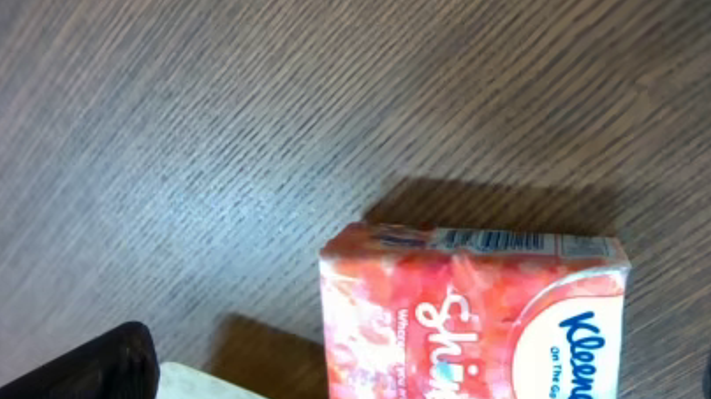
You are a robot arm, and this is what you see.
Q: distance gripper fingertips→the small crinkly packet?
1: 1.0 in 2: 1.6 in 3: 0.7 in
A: 2
